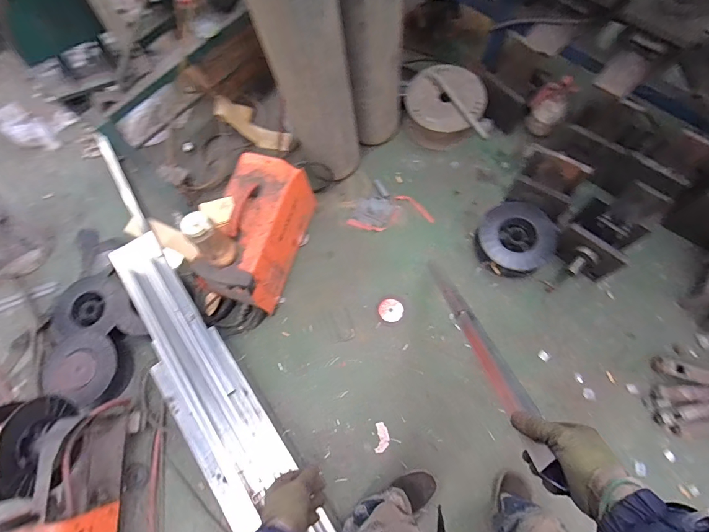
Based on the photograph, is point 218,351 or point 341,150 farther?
point 341,150

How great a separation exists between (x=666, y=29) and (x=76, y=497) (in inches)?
81.17

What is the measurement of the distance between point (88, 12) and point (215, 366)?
1.052m

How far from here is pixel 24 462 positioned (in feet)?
3.132

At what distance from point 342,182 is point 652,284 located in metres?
1.158

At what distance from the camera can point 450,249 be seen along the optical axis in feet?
4.498

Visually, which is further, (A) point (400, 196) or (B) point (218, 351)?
(A) point (400, 196)

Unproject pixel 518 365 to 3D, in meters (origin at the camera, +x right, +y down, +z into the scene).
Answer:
(0.551, 0.334, 1.249)

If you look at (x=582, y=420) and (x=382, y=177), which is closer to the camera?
(x=582, y=420)

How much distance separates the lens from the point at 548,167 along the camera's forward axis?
1.206 m

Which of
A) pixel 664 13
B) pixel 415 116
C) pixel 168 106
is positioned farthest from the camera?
pixel 168 106

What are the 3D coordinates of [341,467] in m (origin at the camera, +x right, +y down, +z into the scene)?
(-0.042, 0.637, 1.176)

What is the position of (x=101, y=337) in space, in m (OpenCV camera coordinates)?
(-0.867, 0.245, 1.272)

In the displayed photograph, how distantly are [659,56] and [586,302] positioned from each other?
76.0cm

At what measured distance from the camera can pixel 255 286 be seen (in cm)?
112.1

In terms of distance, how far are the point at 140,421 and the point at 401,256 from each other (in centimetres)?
104.2

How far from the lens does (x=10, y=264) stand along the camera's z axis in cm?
138.1

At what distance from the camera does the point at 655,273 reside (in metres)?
1.303

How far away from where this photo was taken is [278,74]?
104.6 cm

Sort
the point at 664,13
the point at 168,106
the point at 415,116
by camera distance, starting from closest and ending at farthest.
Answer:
the point at 664,13, the point at 415,116, the point at 168,106

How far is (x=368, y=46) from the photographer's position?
1.061 m

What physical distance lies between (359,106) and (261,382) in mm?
998

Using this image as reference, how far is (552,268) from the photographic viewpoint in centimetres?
129.2
